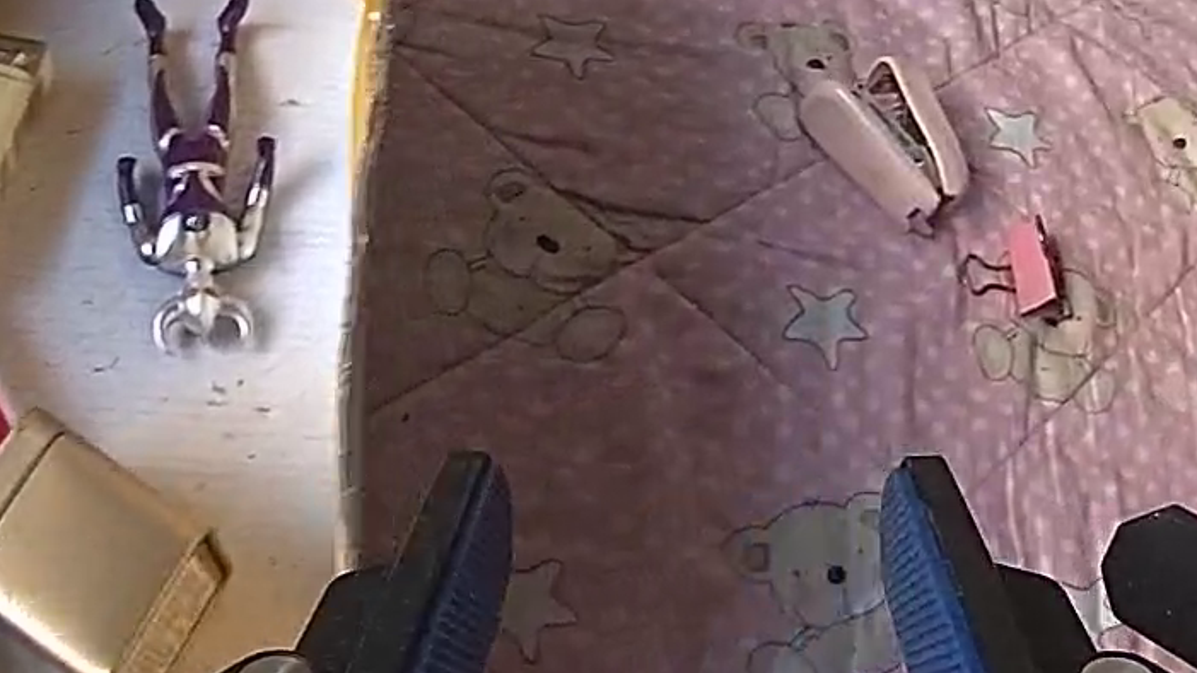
Lengthwise, the pink stapler comes in at around 6.0 centimetres.
